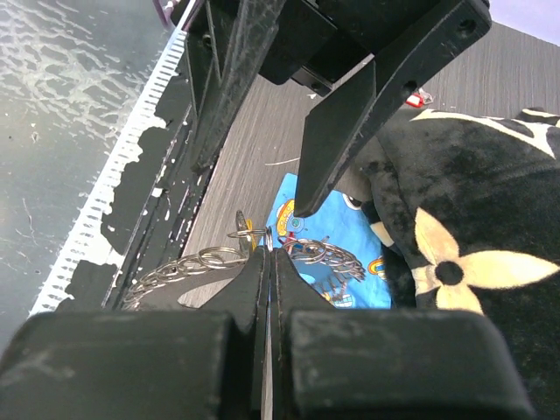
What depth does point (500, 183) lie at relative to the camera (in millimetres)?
321

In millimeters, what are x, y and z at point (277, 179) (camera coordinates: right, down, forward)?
(3, -47, 475)

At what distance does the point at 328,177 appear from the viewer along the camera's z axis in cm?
16.8

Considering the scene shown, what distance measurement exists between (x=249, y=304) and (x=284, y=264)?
3.6 centimetres

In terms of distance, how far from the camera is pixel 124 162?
0.44m

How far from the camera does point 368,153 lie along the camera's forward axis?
43.7 cm

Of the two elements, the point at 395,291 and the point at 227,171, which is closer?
the point at 395,291

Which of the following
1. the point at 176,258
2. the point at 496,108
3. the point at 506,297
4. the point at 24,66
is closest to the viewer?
the point at 506,297

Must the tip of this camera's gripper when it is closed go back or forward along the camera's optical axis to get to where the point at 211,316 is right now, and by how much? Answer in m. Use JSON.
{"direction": "back", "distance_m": 0.110}

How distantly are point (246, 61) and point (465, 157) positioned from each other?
292 millimetres

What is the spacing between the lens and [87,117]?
45.0 centimetres

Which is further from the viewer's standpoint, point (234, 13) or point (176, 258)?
point (176, 258)

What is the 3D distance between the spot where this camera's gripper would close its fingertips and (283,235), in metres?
0.29

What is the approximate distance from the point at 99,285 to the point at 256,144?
0.27 meters

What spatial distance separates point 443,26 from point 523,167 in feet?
0.79

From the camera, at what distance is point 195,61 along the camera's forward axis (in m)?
0.17

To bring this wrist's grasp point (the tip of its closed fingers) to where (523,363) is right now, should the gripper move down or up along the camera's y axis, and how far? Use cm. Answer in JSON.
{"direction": "down", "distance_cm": 10.7}

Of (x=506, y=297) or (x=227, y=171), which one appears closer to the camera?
(x=506, y=297)

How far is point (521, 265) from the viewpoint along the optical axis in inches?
11.61

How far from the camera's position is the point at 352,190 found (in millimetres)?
488

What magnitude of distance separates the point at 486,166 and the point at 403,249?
12.1 centimetres

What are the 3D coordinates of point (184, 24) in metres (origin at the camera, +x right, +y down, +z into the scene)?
(-0.142, -0.295, 0.531)

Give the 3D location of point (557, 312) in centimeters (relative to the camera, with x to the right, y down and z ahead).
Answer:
(22.9, 8.0, 27.6)

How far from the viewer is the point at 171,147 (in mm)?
459

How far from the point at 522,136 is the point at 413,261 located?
0.546 ft

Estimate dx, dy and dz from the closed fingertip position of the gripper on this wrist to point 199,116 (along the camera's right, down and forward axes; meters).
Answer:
(-0.032, -0.062, 0.006)

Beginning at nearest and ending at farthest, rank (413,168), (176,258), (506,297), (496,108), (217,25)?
(217,25) → (506,297) → (413,168) → (176,258) → (496,108)
